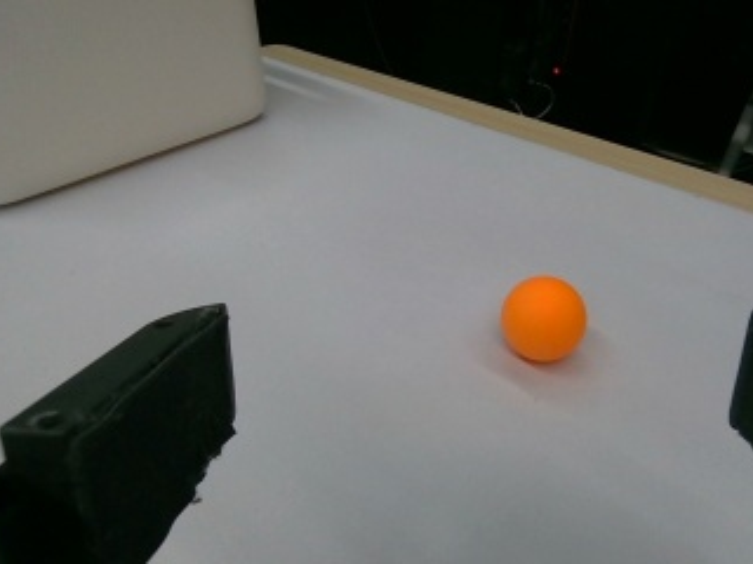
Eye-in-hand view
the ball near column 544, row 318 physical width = 4 centimeters
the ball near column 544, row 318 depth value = 22 centimeters
